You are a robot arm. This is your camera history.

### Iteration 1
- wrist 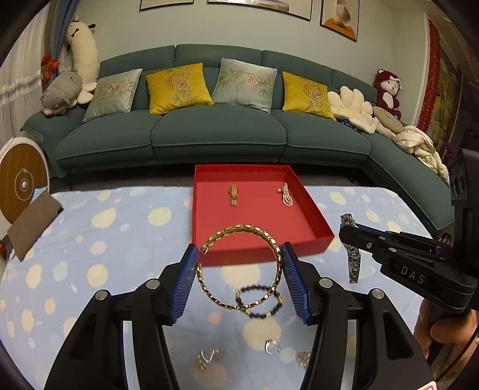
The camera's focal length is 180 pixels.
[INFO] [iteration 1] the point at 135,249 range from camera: 11 in

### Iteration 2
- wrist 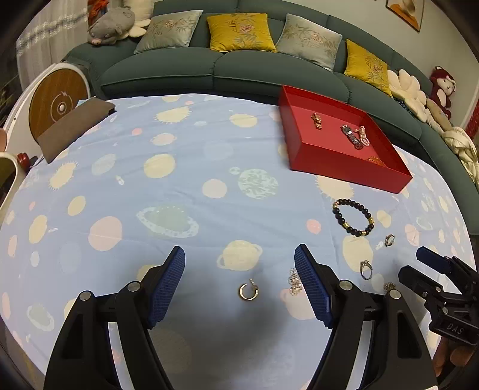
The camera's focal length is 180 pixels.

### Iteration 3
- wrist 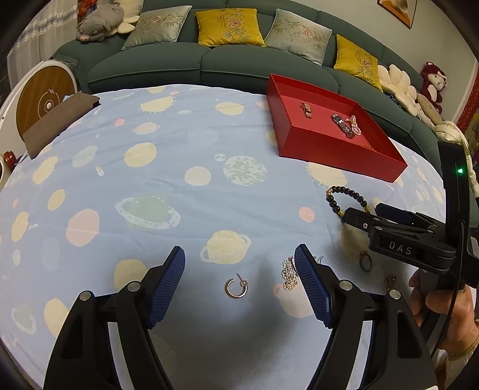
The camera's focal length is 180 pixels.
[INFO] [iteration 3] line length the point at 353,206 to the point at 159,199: 9 in

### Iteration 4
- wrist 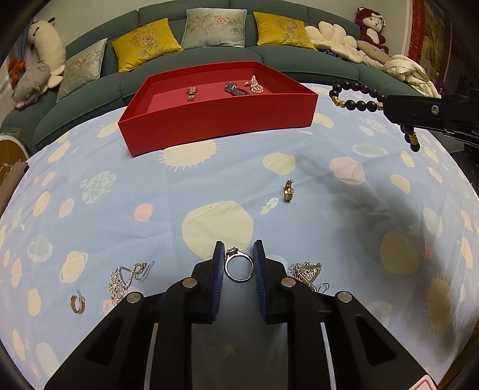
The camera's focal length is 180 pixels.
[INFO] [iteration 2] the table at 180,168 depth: 9 in
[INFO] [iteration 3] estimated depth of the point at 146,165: 8 in
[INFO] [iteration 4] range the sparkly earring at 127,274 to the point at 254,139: 7 in
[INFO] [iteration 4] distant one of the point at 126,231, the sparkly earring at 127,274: The point at 126,231
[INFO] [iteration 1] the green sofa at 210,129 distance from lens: 34 in
